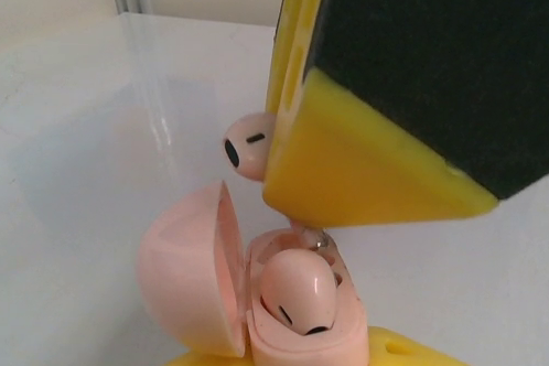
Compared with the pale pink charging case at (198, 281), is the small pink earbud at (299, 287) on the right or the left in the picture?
right
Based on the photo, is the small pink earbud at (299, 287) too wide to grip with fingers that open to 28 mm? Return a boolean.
false
